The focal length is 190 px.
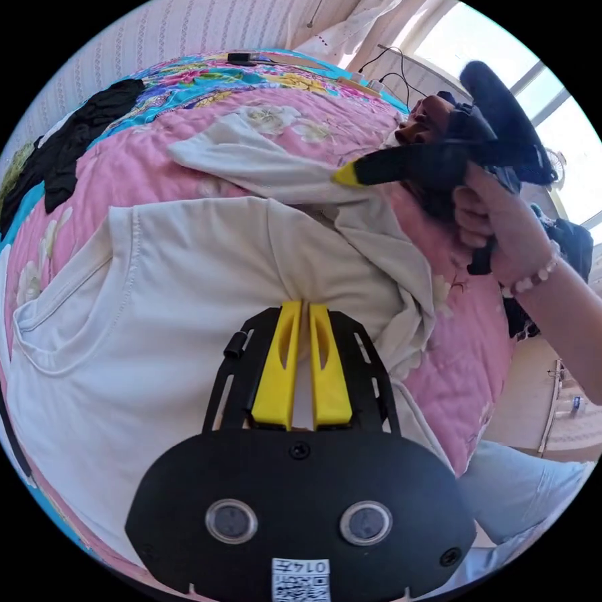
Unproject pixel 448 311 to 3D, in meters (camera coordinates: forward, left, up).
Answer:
(0.220, -0.208, -0.014)

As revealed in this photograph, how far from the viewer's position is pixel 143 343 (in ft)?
0.427

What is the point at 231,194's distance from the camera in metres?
0.184

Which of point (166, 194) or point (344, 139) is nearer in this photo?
point (166, 194)

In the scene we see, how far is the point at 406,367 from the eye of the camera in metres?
0.181

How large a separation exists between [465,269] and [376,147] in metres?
0.286

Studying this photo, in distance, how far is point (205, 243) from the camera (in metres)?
0.170

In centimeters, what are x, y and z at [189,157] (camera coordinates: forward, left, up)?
(17.3, 14.1, 17.8)

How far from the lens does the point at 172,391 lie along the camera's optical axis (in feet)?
0.414

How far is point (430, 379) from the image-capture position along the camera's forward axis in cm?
18.6

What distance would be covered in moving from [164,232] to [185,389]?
0.149 meters

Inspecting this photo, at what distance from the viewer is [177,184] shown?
0.170 metres

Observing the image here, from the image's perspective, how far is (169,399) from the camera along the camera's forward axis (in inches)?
4.83

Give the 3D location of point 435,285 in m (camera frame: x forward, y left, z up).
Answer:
(0.227, -0.189, 0.022)

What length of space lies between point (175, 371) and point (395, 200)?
0.358m

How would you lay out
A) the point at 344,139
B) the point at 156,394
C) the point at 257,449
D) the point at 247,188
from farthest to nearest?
the point at 344,139 > the point at 247,188 > the point at 156,394 > the point at 257,449

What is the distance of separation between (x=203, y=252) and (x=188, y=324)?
7.1cm

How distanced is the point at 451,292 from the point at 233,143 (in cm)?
38.0

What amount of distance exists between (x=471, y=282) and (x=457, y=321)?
106 millimetres

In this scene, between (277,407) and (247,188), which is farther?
(247,188)

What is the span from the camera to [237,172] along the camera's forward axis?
0.180 meters

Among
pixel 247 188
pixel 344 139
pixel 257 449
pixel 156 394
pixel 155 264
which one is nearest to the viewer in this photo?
pixel 257 449

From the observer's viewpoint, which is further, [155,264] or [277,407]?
[155,264]
